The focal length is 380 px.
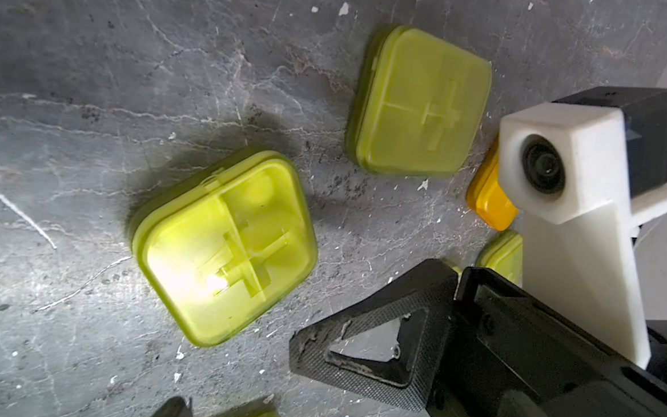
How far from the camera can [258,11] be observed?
14.6cm

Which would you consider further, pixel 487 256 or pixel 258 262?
pixel 487 256

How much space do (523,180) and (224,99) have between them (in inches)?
4.50

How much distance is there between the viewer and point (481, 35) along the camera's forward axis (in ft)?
0.80

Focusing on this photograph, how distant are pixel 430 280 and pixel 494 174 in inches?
6.73

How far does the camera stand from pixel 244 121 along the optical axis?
16.2 centimetres

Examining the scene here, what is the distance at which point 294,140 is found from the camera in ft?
0.60

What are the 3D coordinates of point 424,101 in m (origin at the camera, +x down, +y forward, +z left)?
(-0.051, 0.195, -0.047)

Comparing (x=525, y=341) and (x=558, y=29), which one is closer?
(x=525, y=341)

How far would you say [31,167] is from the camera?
0.12 meters

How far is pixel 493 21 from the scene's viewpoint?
24.4cm

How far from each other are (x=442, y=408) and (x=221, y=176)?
0.14 m

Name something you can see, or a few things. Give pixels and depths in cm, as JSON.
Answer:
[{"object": "orange pillbox", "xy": [489, 197], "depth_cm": 30.2}]

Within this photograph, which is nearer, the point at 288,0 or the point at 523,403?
the point at 523,403

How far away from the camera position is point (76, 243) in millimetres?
139

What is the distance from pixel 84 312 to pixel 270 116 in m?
0.10

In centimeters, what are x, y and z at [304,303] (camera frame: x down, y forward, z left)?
(5.4, 23.4, 1.7)

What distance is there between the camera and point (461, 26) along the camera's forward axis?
0.742 ft
